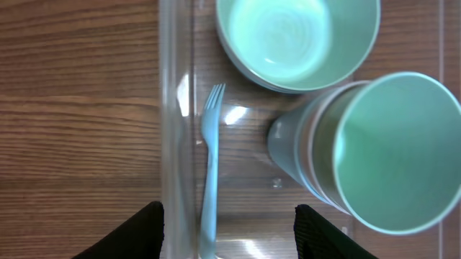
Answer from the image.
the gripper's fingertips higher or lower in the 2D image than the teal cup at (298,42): Lower.
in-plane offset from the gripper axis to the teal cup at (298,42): 6.0 centimetres right, 5.1 centimetres up.
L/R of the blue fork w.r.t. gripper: Left.
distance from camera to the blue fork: 22.0 centimetres.
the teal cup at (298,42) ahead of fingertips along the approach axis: 14.8 centimetres.
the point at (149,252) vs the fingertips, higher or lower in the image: Lower.
